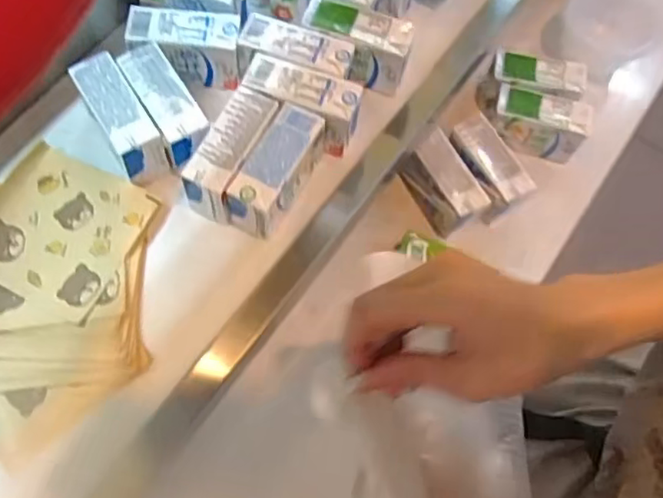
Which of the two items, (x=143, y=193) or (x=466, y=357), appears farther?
(x=143, y=193)

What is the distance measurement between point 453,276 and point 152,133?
334 millimetres

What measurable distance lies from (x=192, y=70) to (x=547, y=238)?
497mm

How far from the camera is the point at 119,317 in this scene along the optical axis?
521 millimetres

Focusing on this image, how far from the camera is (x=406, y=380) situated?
0.328m

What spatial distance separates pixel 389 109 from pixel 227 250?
0.230m

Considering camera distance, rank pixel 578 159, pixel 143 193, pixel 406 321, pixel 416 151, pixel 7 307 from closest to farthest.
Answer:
pixel 406 321 < pixel 7 307 < pixel 143 193 < pixel 416 151 < pixel 578 159

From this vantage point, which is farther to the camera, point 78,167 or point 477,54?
point 477,54

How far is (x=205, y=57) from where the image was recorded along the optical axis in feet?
1.969

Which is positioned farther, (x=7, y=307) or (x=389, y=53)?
(x=389, y=53)

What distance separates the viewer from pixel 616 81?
2.643ft

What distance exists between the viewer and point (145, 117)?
0.544 metres

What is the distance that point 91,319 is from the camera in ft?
1.707

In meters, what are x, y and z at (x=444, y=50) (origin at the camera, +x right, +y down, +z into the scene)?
(0.121, -0.215, 0.682)

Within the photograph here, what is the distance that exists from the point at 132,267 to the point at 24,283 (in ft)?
0.311

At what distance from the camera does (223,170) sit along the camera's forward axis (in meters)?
0.528

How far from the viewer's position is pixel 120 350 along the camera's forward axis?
1.706ft

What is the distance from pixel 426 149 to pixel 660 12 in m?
0.374

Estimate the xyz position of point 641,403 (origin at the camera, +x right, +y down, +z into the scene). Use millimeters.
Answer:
(184, 93, 381)

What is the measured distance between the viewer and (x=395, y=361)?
1.057 ft

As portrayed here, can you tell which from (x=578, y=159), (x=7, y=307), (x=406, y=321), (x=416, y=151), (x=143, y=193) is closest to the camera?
(x=406, y=321)

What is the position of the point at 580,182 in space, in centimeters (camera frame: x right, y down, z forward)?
(31.1, -8.3, 80.1)

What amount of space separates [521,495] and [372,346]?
0.690 feet
